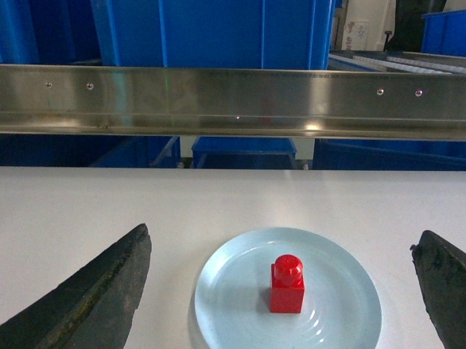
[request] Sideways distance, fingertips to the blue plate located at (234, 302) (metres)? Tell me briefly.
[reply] Roughly 0.032 m to the left for the blue plate located at (234, 302).
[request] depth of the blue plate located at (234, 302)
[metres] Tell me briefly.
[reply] Depth: 0.321 m.
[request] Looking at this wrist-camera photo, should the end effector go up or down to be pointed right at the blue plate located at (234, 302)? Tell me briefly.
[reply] Should be down.
